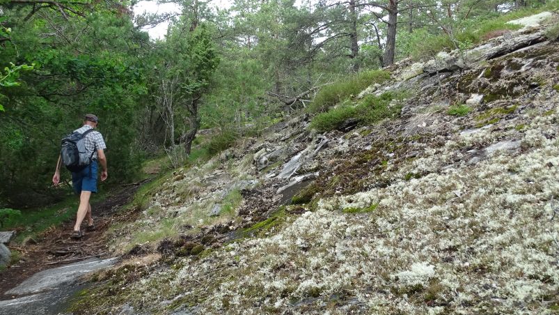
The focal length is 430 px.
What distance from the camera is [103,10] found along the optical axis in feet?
32.5

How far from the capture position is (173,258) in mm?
5783

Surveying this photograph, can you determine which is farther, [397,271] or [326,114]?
[326,114]

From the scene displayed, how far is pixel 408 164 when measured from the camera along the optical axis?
5.80 m

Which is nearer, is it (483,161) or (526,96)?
(483,161)

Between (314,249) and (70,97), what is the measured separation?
891 cm

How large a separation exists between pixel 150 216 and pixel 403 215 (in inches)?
266

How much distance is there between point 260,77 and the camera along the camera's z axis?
15.7 metres

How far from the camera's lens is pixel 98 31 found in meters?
8.45

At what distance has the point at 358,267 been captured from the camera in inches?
146

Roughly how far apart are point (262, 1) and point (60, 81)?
23.7 m

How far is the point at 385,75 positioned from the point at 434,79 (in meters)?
2.04

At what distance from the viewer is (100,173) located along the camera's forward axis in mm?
13695

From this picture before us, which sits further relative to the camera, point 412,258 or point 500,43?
point 500,43

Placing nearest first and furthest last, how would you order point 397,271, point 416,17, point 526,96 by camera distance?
point 397,271, point 526,96, point 416,17

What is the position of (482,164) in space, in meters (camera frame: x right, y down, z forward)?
(2.18, 0.06, 4.91)

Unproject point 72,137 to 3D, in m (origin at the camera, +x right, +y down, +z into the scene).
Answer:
(-3.89, -0.37, 7.73)

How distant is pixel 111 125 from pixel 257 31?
392 inches

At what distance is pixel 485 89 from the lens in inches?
279

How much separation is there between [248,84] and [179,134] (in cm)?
429

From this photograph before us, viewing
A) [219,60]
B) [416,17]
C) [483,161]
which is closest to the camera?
[483,161]

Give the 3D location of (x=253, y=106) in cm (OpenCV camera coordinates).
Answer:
(-86, -167, 1381)

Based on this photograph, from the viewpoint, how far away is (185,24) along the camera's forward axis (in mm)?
18934
